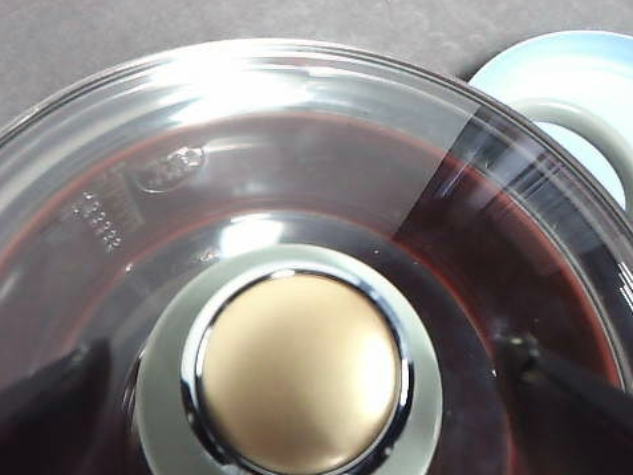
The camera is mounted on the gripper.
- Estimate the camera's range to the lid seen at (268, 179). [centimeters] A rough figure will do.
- The camera is 23 cm from the lid seen at (268, 179).
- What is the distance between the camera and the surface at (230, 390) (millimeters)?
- About 119 mm from the camera.
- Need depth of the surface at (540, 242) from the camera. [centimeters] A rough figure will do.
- The camera is 21 cm from the surface at (540, 242).
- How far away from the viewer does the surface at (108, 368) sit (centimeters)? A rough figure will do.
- About 13 cm.
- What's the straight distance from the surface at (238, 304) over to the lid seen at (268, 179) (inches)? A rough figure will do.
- roughly 4 in
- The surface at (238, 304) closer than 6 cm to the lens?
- no
